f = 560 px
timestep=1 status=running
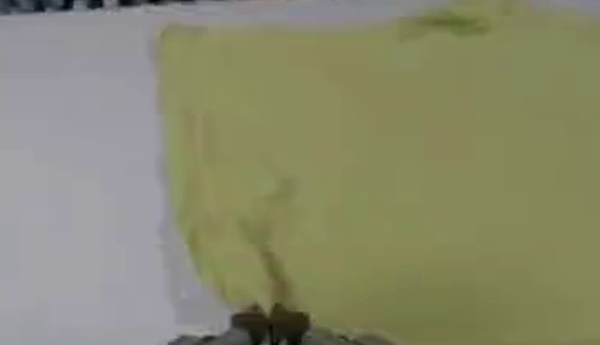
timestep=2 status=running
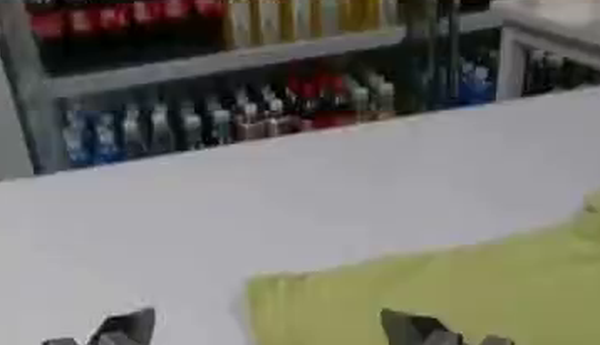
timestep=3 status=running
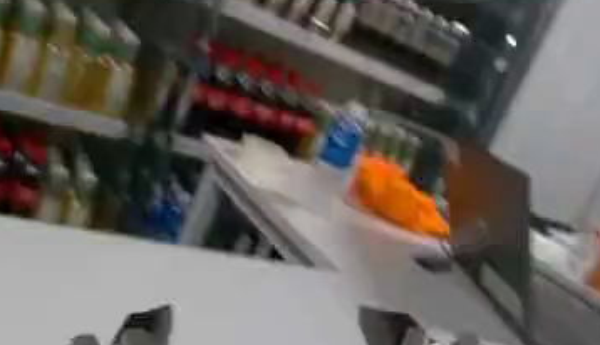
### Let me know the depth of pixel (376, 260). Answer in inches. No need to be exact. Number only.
35

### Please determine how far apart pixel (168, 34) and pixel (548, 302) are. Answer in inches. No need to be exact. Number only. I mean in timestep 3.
37

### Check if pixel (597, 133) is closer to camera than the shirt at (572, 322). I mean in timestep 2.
no

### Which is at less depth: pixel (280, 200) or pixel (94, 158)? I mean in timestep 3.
pixel (280, 200)

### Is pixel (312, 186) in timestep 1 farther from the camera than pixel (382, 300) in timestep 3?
no

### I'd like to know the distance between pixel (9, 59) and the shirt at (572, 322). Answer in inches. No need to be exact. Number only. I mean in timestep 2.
44

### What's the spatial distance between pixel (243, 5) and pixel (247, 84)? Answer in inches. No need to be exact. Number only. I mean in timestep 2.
12

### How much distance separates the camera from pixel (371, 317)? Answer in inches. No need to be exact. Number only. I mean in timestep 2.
14

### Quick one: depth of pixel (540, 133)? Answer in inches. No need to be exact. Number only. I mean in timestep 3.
120

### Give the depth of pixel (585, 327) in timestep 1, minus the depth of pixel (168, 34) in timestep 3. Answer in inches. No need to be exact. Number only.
-37

